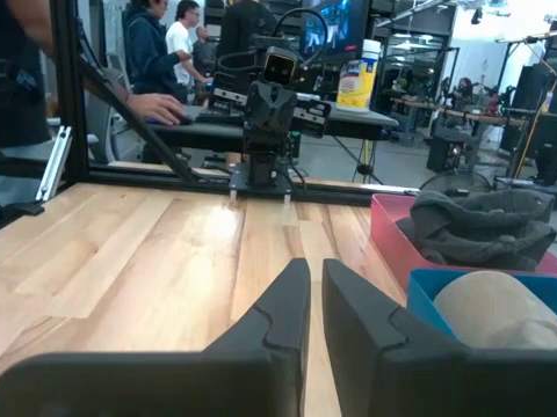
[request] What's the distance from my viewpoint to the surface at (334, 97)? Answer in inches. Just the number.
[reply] 48.9
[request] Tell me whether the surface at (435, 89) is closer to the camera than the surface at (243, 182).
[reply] No
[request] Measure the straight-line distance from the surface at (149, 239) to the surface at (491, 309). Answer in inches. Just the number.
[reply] 17.0
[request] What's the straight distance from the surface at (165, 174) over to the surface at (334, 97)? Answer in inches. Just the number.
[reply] 27.3
